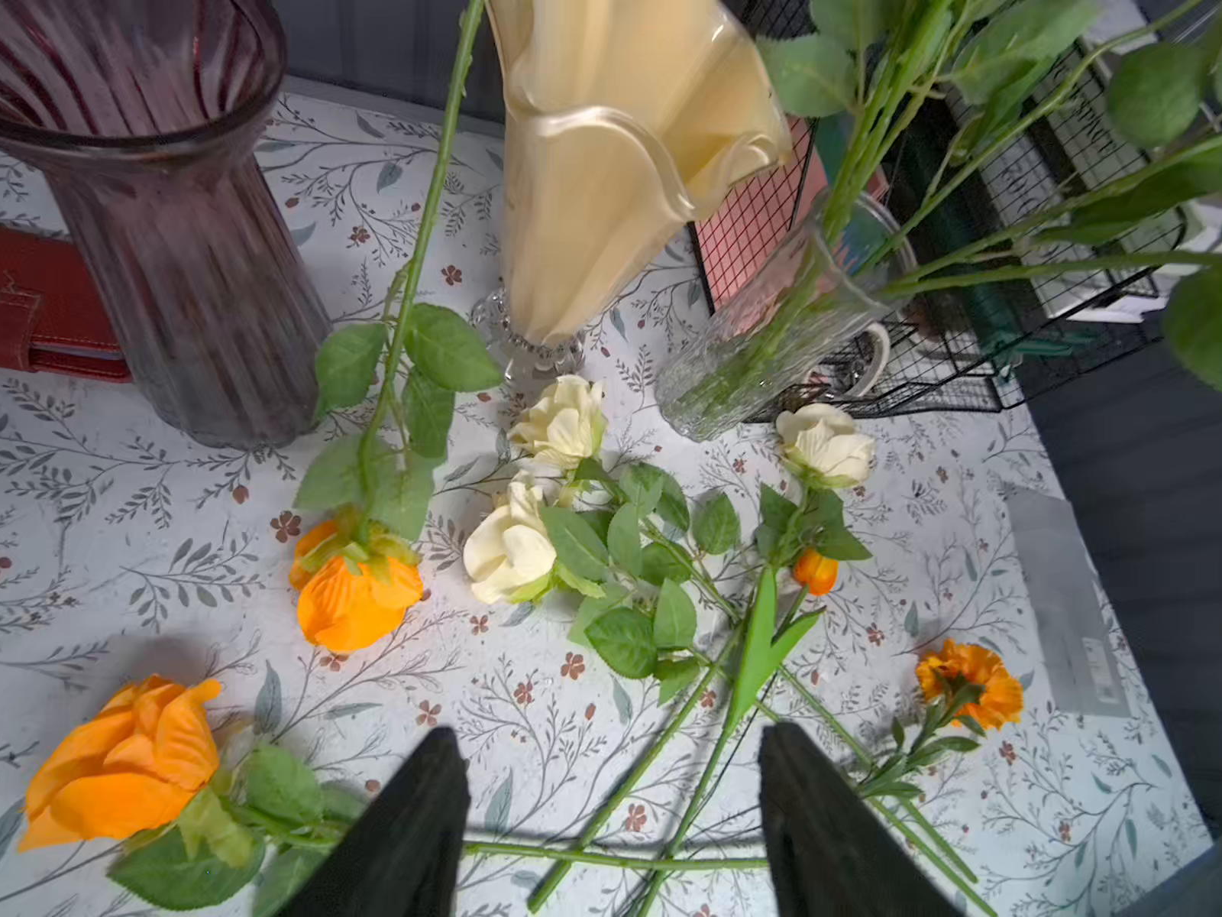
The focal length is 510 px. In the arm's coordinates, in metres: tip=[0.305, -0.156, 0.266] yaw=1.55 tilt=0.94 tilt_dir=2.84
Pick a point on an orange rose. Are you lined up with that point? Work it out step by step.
Orange rose: pixel (121, 775)
Where the gripper would land if lowered vertically: (458, 719)
Error right in the picture ≈ -0.140 m
Error up in the picture ≈ -0.018 m
Picture right, in the arm's axes = (cos(yaw), sin(yaw)) = (cos(1.55), sin(1.55)) = (0.021, 1.000)
Picture up, in the arm's axes = (-sin(yaw), cos(yaw)) = (-1.000, 0.021)
Move = error right · picture right + error up · picture up = -0.140 · (0.021, 1.000) + (-0.018) · (-1.000, 0.021) = (0.015, -0.140) m
Goal = tip + move = (0.305, -0.156) + (0.015, -0.140) = (0.320, -0.296) m
Distance to move = √(0.015² + (-0.140)²) = 0.141 m
Lined up (within 0.02 m)? 0.141 ≥ 0.02, so no
